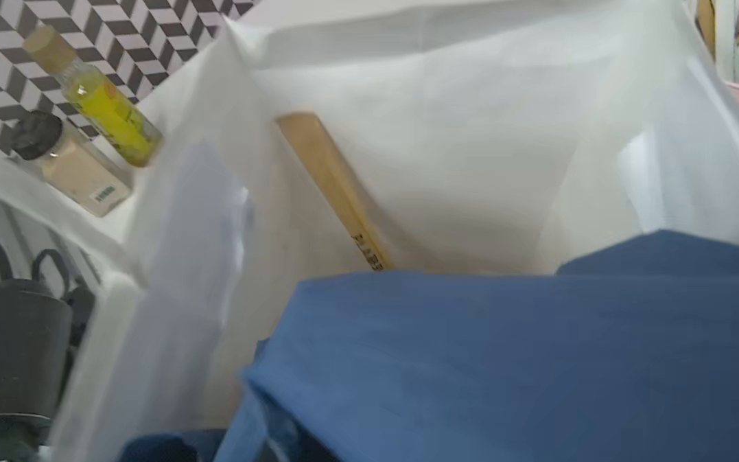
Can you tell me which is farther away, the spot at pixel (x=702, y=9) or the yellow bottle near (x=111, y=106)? I'd go with the yellow bottle near (x=111, y=106).
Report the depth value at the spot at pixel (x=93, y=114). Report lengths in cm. The spot at pixel (x=93, y=114) sits about 38.1 centimetres away.
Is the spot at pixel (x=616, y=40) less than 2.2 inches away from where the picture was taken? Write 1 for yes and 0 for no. 0
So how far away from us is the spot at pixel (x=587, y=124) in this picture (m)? It's about 0.157 metres away.
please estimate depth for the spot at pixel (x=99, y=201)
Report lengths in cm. Maybe 41.5 centimetres.
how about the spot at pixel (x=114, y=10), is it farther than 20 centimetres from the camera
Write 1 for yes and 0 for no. 1
